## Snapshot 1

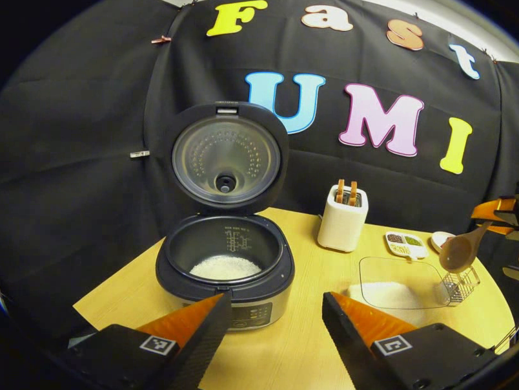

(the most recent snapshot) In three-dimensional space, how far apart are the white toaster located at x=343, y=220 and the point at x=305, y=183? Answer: 32.9 cm
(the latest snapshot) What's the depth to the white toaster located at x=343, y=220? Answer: 52.7 cm
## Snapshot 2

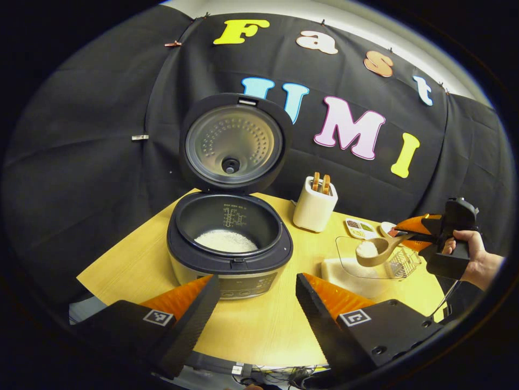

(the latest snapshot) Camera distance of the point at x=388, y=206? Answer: 81.4 cm
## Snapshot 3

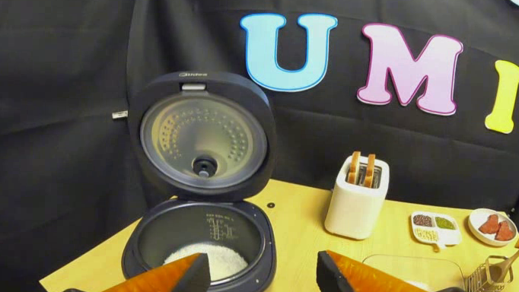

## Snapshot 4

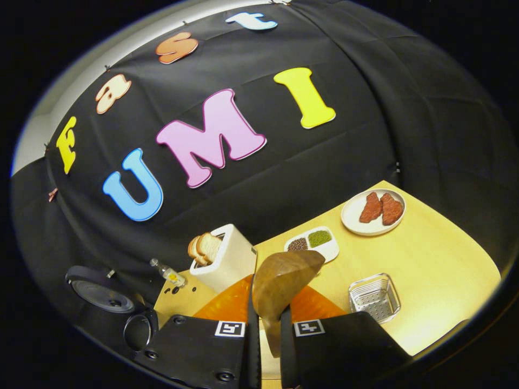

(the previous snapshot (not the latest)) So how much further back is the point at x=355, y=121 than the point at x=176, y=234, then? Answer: 32.3 cm
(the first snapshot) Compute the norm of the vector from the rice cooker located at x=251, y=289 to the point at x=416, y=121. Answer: 89.4 cm
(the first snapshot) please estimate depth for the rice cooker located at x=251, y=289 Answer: 25.2 cm
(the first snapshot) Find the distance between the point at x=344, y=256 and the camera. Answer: 54.0 cm
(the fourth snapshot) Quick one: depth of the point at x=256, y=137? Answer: 62.6 cm
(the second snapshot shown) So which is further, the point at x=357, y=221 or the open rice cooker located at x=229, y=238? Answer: the point at x=357, y=221
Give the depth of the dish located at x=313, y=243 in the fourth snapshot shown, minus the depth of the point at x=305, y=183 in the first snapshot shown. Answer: -33.1 cm
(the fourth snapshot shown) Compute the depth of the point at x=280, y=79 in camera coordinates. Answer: 56.0 cm
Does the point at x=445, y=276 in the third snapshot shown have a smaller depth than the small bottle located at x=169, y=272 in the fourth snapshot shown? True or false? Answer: true
